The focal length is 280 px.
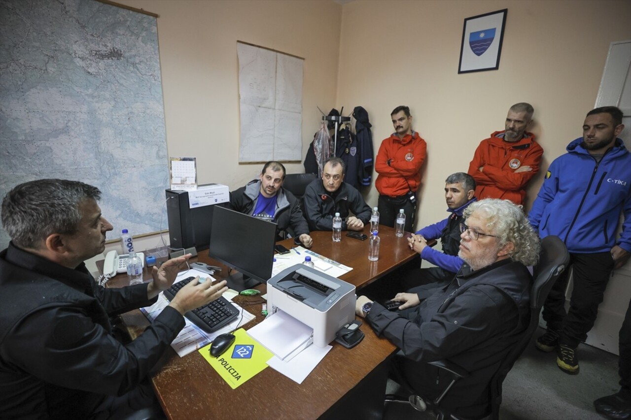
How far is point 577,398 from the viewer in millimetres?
1829

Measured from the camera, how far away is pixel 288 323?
1.21 m

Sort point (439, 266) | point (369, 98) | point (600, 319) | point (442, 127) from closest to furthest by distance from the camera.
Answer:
1. point (439, 266)
2. point (600, 319)
3. point (442, 127)
4. point (369, 98)

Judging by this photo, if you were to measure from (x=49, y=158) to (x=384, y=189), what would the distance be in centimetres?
308

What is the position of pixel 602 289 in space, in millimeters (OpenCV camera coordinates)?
(2062, 571, 2049)

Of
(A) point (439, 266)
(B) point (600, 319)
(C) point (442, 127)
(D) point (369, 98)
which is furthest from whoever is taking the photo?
(D) point (369, 98)

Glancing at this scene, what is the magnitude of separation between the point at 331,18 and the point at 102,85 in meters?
2.87

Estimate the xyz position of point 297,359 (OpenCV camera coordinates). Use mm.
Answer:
(-67, 544, 1038)

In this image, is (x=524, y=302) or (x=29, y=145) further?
(x=29, y=145)

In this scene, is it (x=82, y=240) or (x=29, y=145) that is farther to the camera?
(x=29, y=145)

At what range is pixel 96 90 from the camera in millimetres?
2244

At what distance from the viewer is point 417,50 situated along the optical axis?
3.24m

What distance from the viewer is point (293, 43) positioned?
3.45 meters

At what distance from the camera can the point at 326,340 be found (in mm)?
1102

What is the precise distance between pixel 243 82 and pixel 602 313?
388cm

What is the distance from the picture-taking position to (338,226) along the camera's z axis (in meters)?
2.22

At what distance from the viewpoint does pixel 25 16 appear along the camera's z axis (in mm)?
1917

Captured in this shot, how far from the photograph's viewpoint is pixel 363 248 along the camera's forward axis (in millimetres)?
2068

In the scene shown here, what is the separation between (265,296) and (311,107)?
306cm

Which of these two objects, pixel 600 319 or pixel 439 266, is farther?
pixel 600 319

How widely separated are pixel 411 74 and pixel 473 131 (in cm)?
100

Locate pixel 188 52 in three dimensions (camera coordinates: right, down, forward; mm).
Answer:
(-1194, -1483, 2678)

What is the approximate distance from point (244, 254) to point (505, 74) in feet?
9.65
